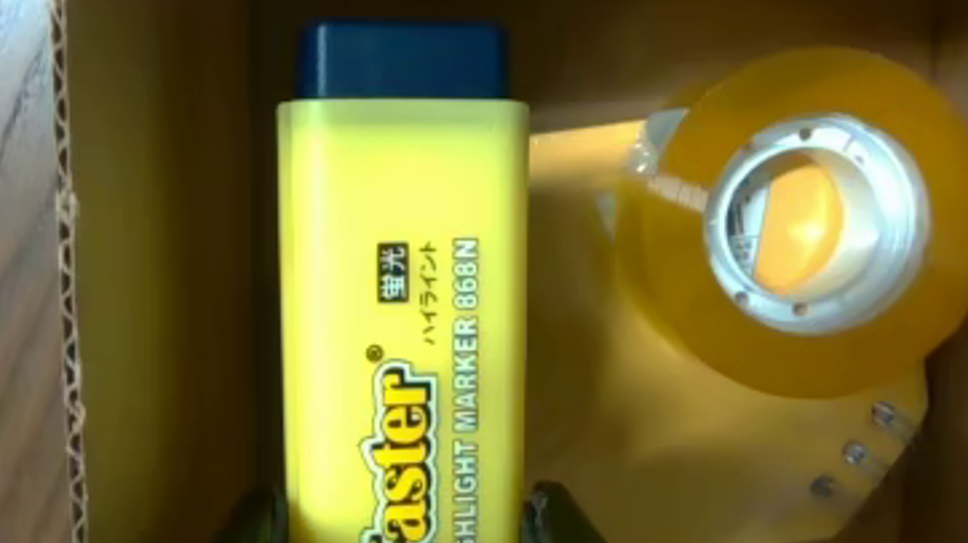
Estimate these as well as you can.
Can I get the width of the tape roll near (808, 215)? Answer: 0.055m
